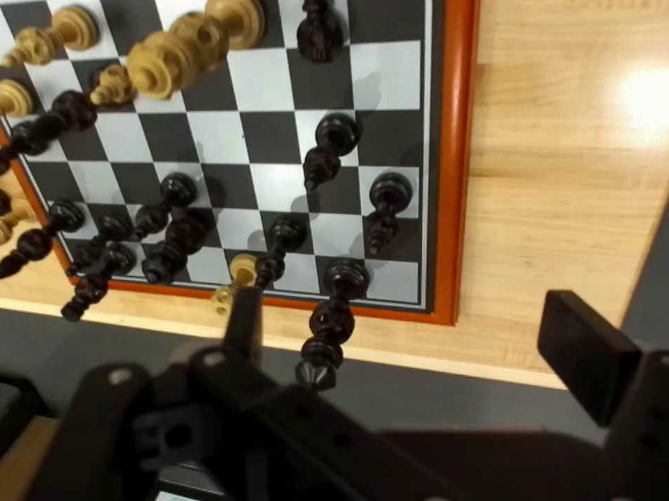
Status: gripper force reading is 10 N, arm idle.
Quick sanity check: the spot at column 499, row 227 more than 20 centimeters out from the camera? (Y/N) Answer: Y
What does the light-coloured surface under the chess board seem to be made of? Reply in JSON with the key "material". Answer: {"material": "wood"}
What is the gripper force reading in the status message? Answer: 10 N
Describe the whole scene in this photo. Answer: A chess board with a reddish-orange border sits on a light wooden surface, with dark and pale chess pieces standing on it. The camera looks down from above, and the dark fingers of a gripper show along the bottom of the view. A bright light reflects off the wood on the right.
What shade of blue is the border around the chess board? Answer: It isn't blue; it's reddish-orange.
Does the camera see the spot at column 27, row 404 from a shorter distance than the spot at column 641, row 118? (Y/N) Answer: N
